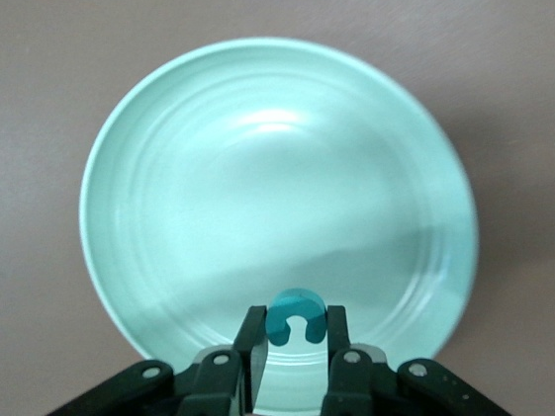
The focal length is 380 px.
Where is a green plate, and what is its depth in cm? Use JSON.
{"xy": [246, 179], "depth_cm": 20.0}
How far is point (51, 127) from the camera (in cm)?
21.3
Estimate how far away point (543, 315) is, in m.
0.20
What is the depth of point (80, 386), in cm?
25.3
